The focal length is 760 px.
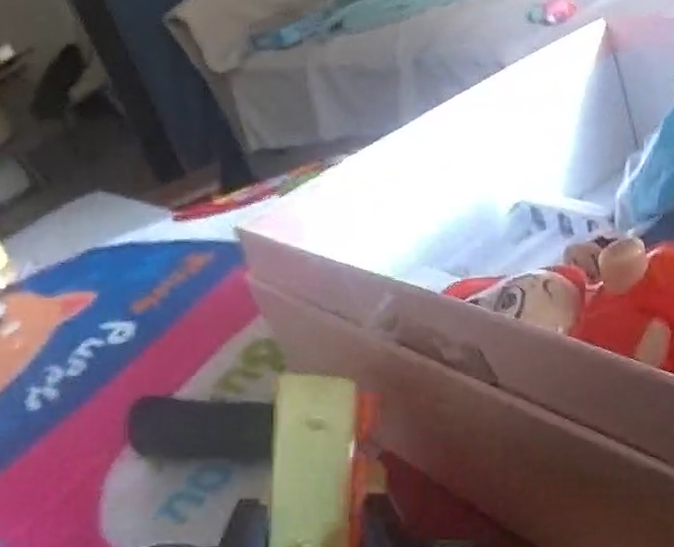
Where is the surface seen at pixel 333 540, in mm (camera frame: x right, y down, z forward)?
(0, 42, 113)

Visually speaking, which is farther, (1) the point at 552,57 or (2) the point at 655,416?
(1) the point at 552,57

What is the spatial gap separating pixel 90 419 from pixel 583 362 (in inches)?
8.82

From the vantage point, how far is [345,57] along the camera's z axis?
1396 millimetres

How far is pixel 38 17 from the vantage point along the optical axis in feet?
13.54

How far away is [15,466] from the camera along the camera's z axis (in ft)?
0.89

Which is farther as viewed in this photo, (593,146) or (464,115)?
(593,146)

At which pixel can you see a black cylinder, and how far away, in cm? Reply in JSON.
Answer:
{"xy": [203, 429], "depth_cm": 25.6}

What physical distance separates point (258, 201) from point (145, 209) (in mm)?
660

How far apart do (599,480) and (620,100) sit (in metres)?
0.22

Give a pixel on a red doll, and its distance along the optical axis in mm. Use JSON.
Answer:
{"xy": [639, 297], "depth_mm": 164}

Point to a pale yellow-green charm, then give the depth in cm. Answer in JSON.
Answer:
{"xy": [312, 474], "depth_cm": 11.7}

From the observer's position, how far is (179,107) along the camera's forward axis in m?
2.08

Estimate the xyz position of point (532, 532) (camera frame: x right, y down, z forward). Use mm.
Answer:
(45, 58, 162)

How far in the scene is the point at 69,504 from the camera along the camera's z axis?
9.62 inches

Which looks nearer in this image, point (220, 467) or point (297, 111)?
point (220, 467)

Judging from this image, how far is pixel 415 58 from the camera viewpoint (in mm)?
1196

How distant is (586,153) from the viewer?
0.979ft

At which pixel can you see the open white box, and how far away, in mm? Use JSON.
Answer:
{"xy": [558, 373], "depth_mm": 125}

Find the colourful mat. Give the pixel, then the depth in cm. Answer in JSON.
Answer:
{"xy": [62, 393], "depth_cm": 31.0}

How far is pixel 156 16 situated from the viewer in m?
1.99

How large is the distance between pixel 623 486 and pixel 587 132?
20.8cm
